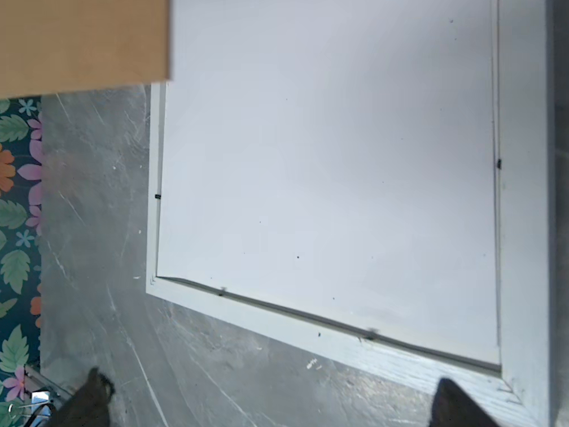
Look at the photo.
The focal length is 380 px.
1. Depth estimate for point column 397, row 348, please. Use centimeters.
23.5 cm
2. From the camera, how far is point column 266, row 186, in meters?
0.289 m
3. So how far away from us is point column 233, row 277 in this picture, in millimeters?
321 mm
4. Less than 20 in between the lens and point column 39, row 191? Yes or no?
no
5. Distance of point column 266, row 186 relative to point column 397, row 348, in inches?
5.3 in
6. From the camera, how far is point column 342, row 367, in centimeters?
26.7 cm
